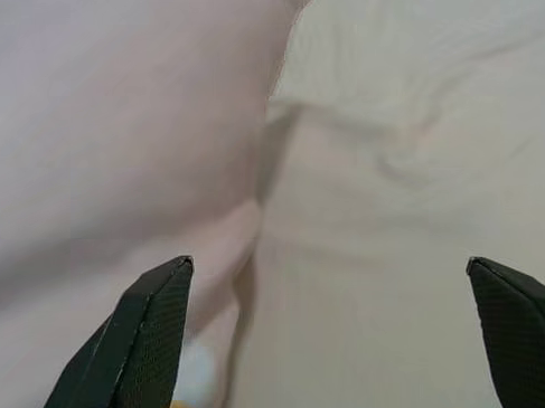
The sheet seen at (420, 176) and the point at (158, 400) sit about 28.1 cm from each other.
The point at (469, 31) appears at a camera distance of 48.0 cm.
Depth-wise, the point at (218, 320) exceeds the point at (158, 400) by 15.4 cm.
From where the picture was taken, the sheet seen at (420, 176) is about 32.8 cm away.
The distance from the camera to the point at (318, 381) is 22.9 cm.
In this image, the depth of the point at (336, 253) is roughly 28.8 cm.
